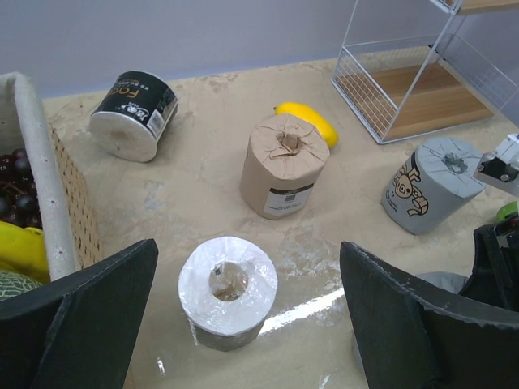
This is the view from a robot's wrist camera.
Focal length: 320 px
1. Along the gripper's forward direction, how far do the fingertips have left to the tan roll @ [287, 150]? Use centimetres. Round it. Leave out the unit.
24
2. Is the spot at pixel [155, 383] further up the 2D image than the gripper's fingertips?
no
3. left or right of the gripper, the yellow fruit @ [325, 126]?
right
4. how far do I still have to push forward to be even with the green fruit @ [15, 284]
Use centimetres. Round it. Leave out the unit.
2
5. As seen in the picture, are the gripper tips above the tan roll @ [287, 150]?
no
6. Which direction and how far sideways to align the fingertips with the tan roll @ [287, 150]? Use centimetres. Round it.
right 4
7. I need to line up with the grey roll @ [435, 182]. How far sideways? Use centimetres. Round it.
right 23
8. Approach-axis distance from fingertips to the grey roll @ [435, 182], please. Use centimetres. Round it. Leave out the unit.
21
